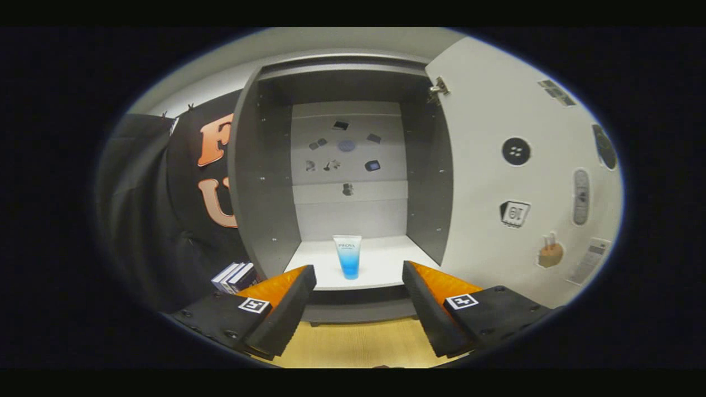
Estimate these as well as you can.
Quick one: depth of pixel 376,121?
21.9 in.

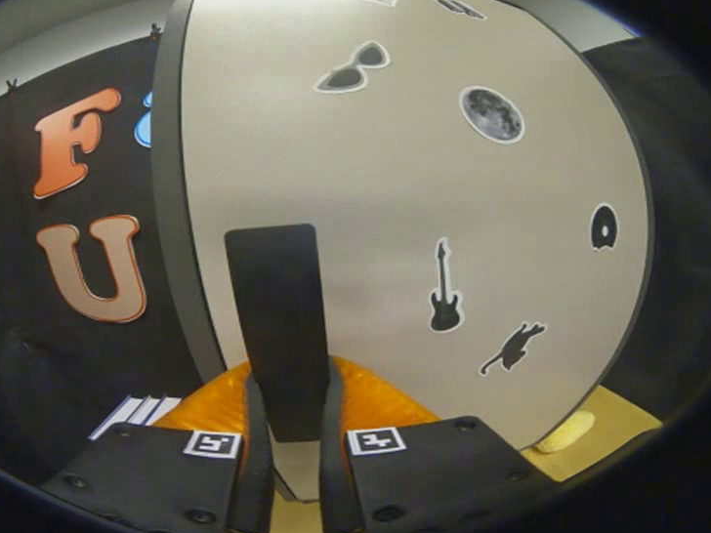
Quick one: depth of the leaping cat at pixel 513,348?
9.0 in.

